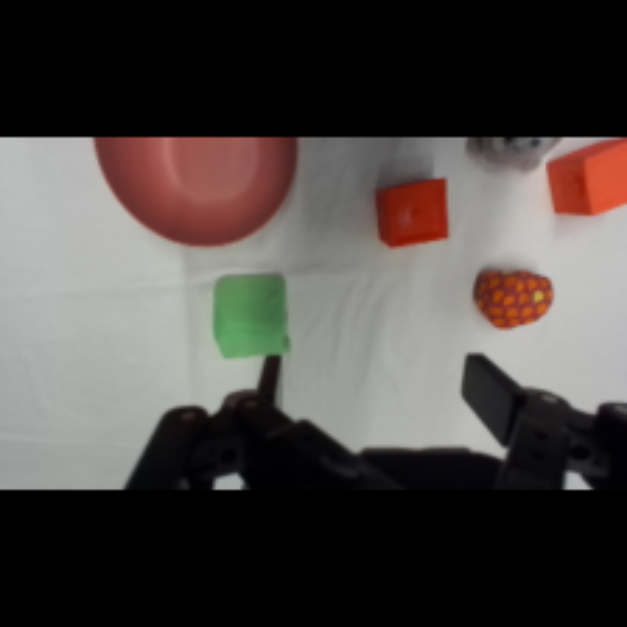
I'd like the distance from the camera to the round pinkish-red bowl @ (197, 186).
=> Roughly 0.355m
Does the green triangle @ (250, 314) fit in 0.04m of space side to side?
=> Nope
